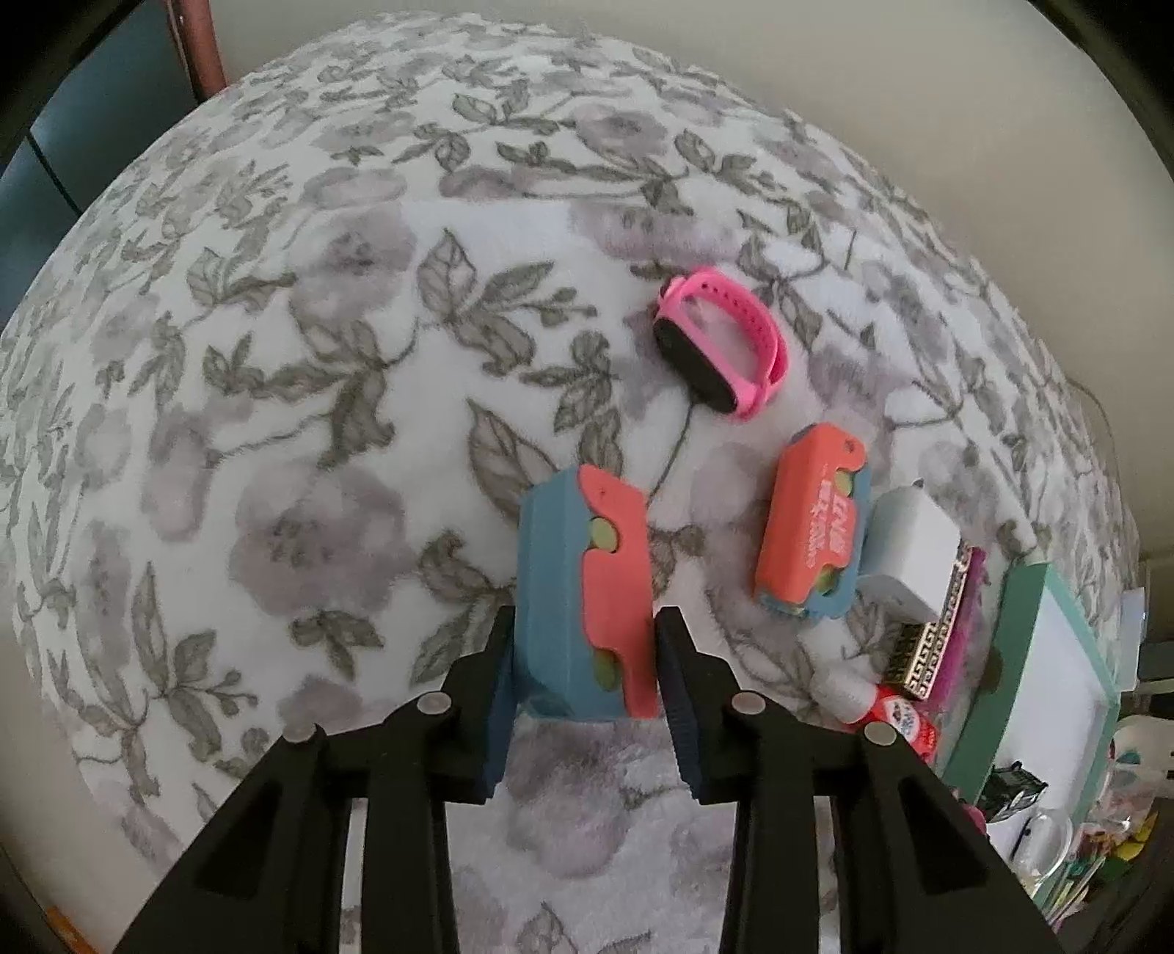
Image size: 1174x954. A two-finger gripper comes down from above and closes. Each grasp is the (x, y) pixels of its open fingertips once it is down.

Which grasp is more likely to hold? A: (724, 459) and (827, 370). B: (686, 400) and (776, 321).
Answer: B

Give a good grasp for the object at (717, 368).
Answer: [[635, 283], [797, 400]]

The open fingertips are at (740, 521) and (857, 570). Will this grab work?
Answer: No

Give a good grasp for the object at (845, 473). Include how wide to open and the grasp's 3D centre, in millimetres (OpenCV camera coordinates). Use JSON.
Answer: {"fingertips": [[800, 423], [814, 638]], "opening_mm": 85, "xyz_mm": [86, 8, 156]}

